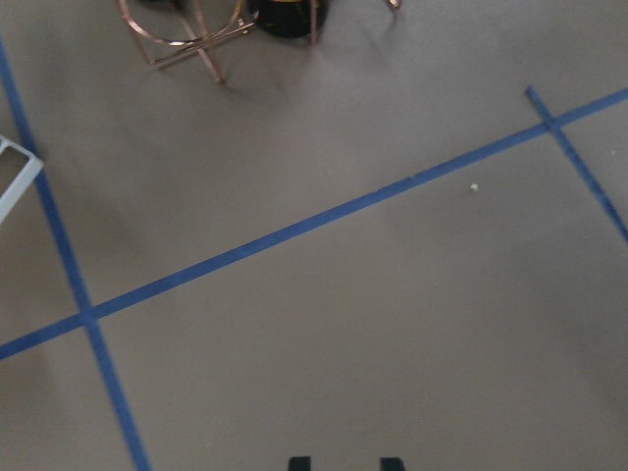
> Next: the point at 96,456 or the point at 205,52, which is closer to the camera? Return JSON.
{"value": "point at 96,456"}
> In the actual world, the point at 195,28 is how far from the point at 128,109? In cm, please. A rough figure will do. Return JSON.
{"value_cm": 9}
> Is the point at 128,109 farther from the camera than the point at 577,39? Return JSON.
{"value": false}
> I'd like the distance from the camera to the point at 341,117. In cm, please. A rough figure will do. Return JSON.
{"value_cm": 37}
